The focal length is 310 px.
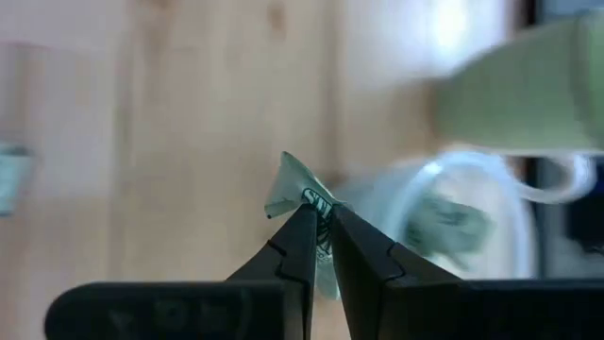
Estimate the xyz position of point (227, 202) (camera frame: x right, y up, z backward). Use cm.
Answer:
(-4.1, -2.0, -17.6)

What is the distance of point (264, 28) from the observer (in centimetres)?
18.9

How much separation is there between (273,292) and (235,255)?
15.1 cm

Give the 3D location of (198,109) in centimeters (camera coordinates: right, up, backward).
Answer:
(-5.6, 3.3, -16.9)

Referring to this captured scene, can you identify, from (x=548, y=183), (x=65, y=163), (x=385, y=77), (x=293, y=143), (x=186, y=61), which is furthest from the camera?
(x=548, y=183)

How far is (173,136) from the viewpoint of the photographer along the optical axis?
6.42 inches

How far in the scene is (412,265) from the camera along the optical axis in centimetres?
6.6

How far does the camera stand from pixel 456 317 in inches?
1.57

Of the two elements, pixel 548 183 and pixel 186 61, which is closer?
pixel 186 61

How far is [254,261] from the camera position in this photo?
0.07 m

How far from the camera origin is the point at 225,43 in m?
0.18

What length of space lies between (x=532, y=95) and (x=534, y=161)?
0.549 feet

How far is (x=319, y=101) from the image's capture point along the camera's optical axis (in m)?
0.21

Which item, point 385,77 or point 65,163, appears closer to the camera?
point 65,163

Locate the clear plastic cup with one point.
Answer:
(472, 222)

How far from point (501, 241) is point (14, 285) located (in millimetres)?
240

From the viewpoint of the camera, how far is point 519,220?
0.535 ft

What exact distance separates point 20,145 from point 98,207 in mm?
41
